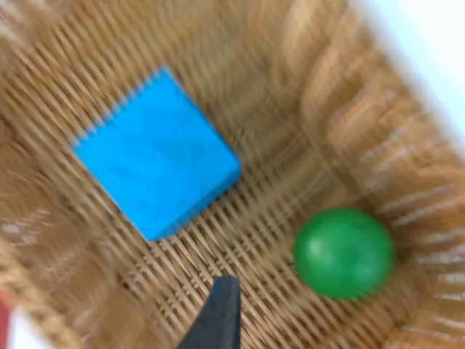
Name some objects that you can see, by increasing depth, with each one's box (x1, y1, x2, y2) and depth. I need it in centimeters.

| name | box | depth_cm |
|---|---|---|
| blue block | [74, 69, 240, 241] | 18.2 |
| green ball | [294, 208, 395, 300] | 20.1 |
| brown wicker basket | [0, 0, 465, 349] | 22.6 |

